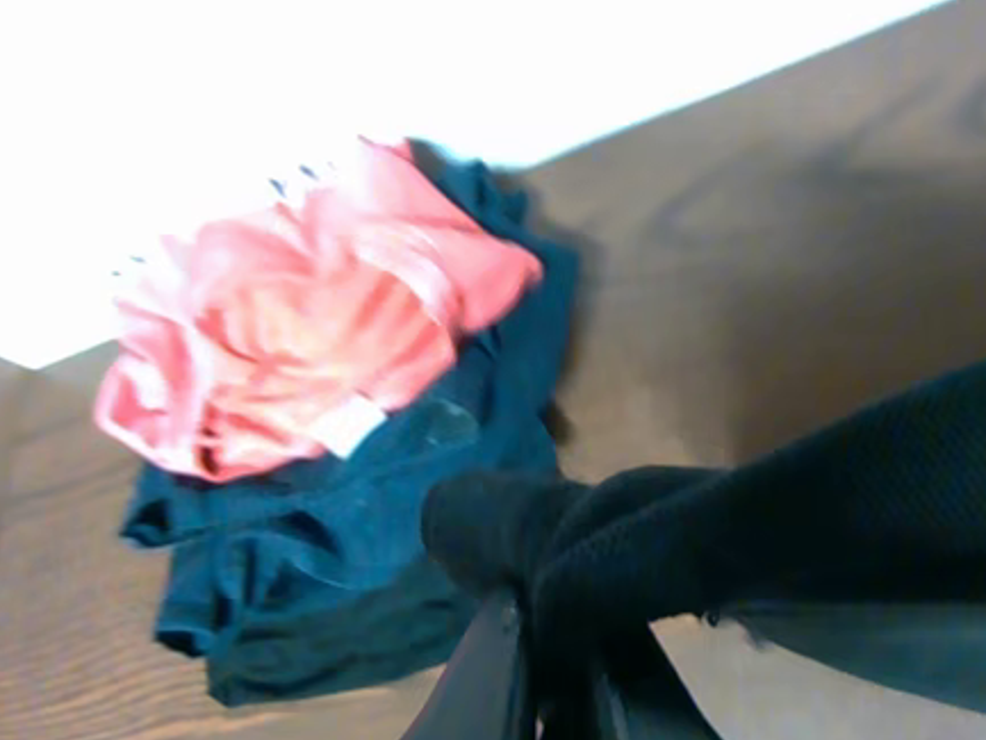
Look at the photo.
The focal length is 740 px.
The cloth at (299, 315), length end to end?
245 millimeters
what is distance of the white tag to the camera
395 millimeters
